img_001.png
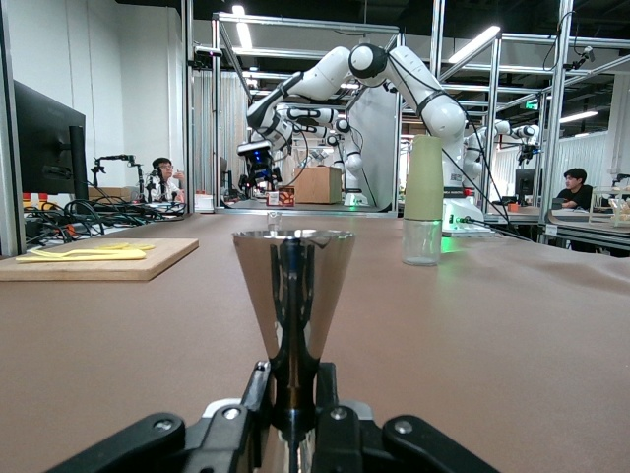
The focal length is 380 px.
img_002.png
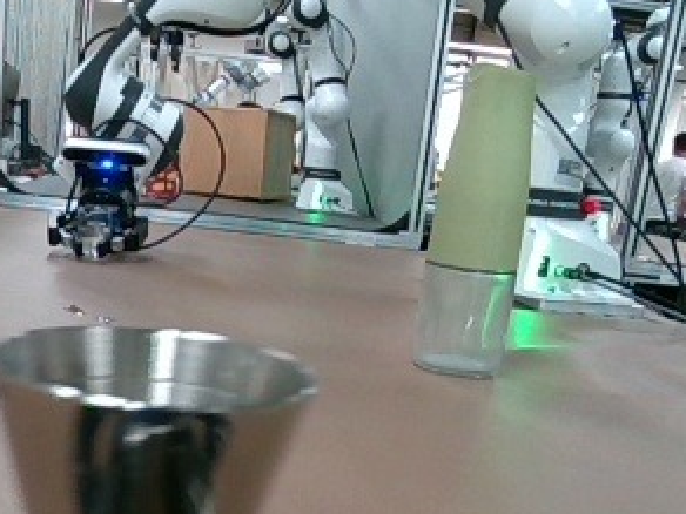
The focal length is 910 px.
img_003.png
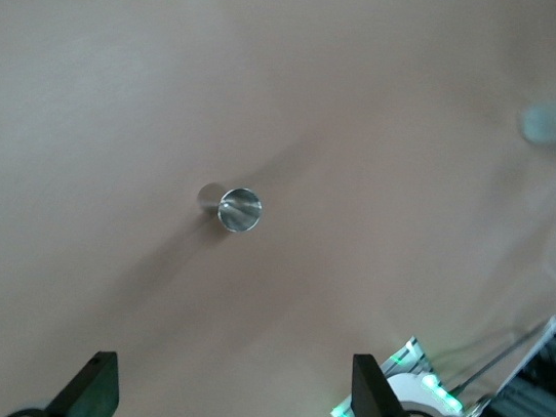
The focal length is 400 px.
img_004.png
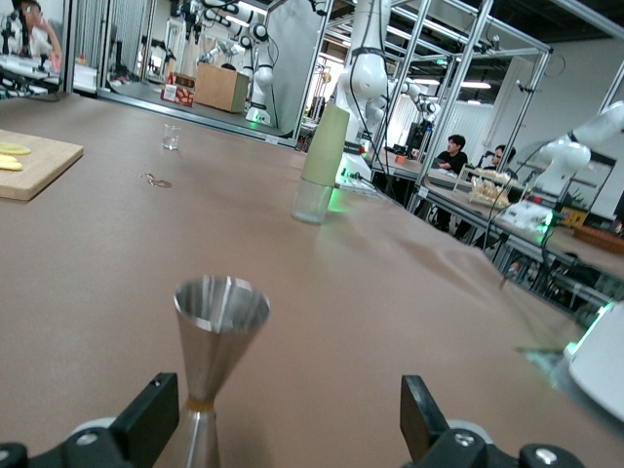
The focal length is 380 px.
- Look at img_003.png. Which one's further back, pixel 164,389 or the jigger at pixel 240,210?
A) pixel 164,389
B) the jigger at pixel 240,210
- A
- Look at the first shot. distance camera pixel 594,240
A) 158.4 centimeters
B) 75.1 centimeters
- A
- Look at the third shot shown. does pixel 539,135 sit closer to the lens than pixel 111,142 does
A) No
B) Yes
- A
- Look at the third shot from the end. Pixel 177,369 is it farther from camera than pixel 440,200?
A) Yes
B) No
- B
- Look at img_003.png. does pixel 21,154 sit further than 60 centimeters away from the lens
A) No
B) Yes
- A
